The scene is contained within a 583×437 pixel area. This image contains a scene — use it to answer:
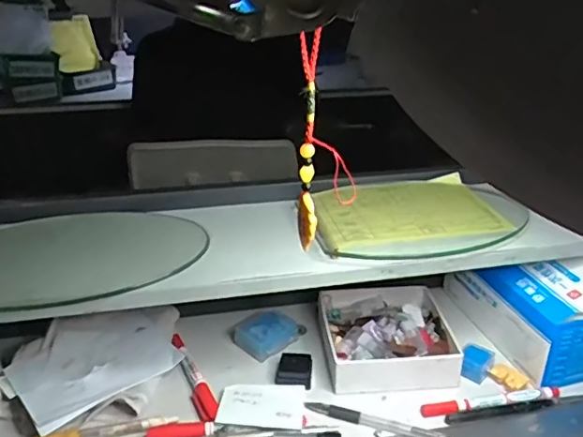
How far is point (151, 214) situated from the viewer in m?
0.577

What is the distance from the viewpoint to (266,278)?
1.561 ft

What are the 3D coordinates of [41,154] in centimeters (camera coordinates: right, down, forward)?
(-85.8, -22.1, 194.0)

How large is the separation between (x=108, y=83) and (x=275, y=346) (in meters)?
1.324

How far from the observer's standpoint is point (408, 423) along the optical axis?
1.691 feet

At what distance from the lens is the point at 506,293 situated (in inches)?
22.75

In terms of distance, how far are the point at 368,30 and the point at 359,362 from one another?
37.8cm

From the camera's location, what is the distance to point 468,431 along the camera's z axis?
1.638 ft

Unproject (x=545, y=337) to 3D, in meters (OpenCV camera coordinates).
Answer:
(0.237, 0.111, 0.529)

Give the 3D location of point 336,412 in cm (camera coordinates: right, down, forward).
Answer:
(4.2, 17.8, 51.8)

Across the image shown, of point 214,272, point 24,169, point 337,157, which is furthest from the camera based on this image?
point 24,169

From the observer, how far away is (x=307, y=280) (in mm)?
482

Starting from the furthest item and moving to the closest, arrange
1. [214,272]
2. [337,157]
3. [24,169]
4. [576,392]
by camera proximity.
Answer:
[24,169], [576,392], [214,272], [337,157]

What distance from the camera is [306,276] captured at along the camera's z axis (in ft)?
1.576

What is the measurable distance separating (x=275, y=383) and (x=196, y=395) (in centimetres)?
7.7

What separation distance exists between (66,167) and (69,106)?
1.599ft

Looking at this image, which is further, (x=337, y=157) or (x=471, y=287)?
(x=471, y=287)

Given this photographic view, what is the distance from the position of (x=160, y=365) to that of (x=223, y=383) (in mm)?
71

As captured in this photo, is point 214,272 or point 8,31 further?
point 8,31

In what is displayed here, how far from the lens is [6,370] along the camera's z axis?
0.547 meters

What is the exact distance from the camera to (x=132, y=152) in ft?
4.127

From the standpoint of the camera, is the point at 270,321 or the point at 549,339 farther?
the point at 270,321

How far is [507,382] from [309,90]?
398 millimetres
